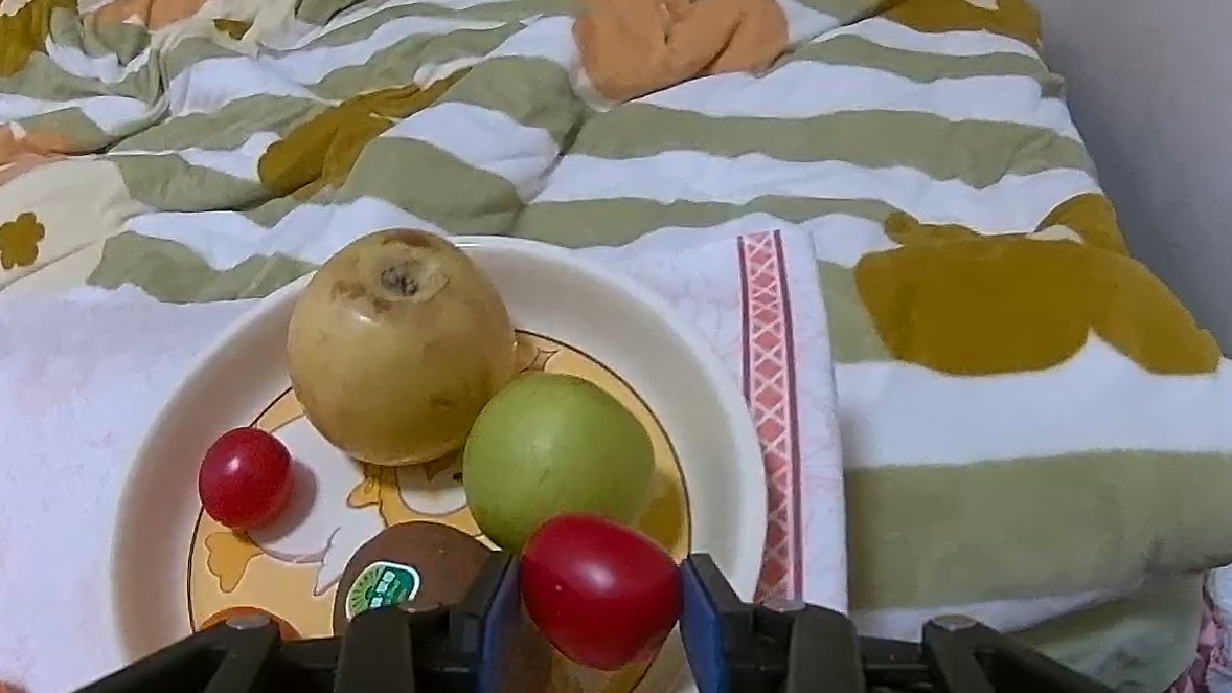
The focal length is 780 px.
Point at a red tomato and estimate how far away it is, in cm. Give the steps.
Pixel: (597, 585)
Endpoints: (525, 545), (666, 634)
Size in pixels = √((666 − 525)² + (634 − 545)²) = 167 px
Real size ≈ 2.9 cm
Depth = focal length × real size ÷ size in pixels = 780 × 2.9 ÷ 167 = 13.5 cm
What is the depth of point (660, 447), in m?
0.238
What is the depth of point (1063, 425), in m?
0.343
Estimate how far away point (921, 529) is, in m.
0.363
